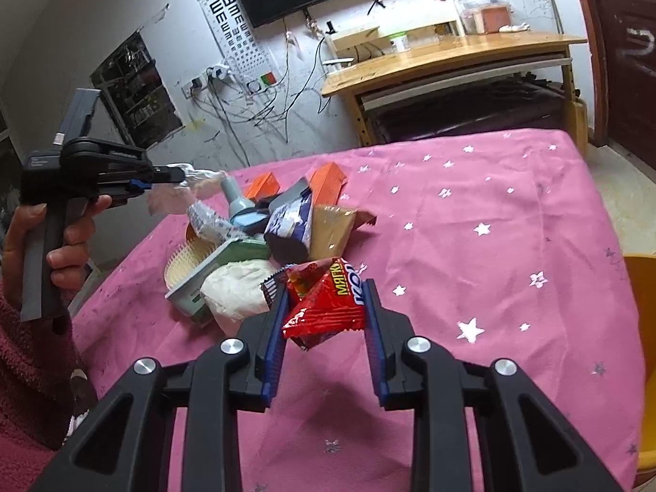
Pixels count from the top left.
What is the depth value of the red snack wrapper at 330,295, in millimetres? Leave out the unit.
107
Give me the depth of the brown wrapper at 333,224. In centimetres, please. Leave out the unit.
20.6
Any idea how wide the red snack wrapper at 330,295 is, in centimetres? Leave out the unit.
2.7
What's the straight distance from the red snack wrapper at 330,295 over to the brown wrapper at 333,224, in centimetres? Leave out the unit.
10.2
